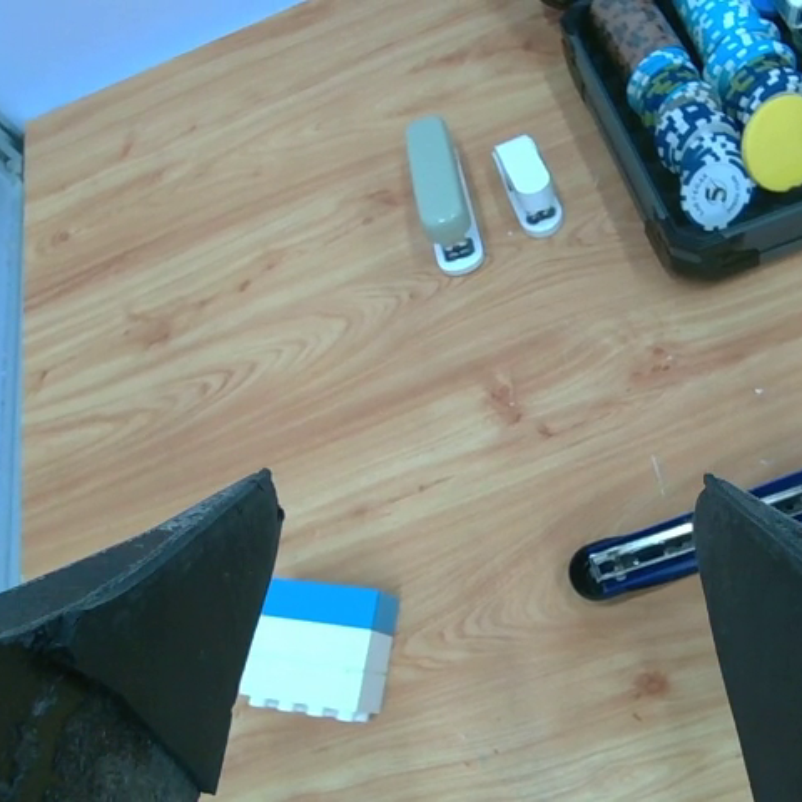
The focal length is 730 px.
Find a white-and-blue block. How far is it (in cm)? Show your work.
Location: (319, 652)
Edge pixels: (308, 713), (330, 583)
Size in the image = √((330 − 308)² + (713 − 583)²) = 132 px
Physical size ≈ 6.1 cm
Distance from the camera = focal length × physical size ÷ size in the image = 730 × 6.1 ÷ 132 = 33.7 cm
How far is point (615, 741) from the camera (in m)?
0.334
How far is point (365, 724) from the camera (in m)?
0.363
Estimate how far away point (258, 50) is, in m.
0.592
